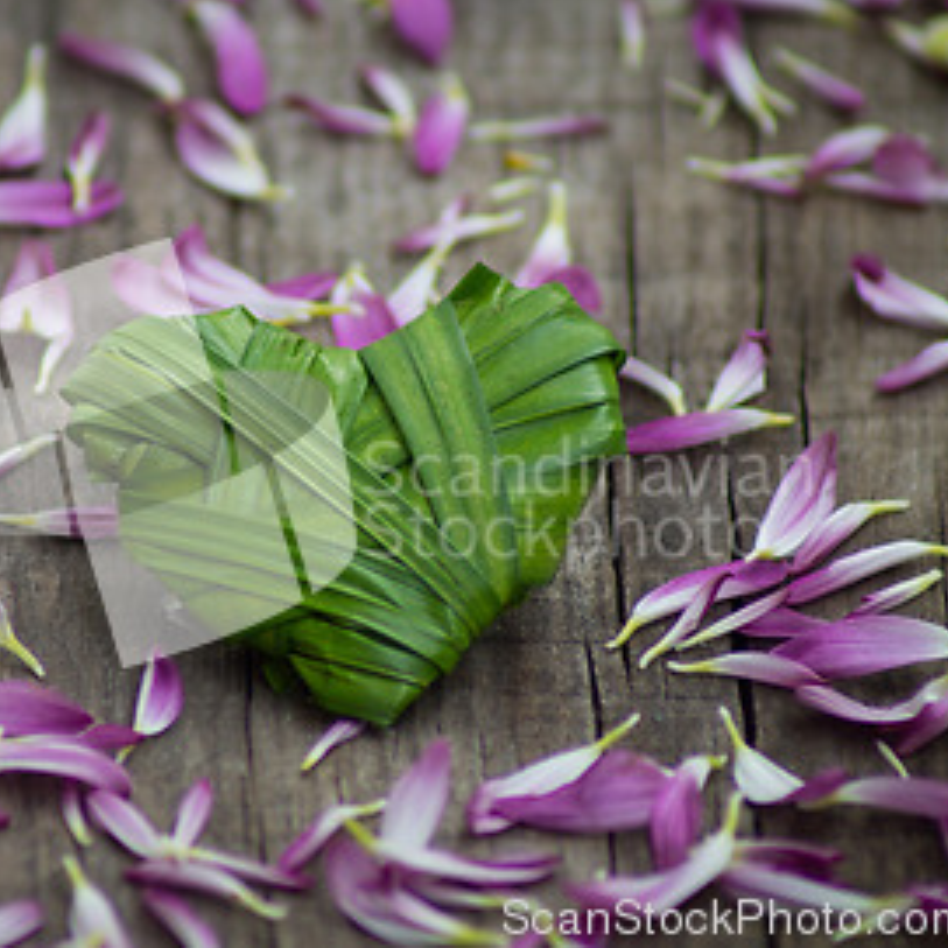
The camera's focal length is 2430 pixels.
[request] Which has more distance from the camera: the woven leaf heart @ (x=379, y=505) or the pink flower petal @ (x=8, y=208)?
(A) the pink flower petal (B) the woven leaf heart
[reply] A
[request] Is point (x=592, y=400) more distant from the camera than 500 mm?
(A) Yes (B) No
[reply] B
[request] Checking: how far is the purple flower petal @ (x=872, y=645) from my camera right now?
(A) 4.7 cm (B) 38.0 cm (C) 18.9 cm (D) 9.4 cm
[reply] B
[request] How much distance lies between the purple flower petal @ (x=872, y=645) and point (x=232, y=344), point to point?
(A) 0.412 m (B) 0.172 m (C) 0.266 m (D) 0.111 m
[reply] D
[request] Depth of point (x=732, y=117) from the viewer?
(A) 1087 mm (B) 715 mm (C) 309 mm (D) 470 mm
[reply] D
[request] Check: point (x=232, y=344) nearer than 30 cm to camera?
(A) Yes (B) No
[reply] B
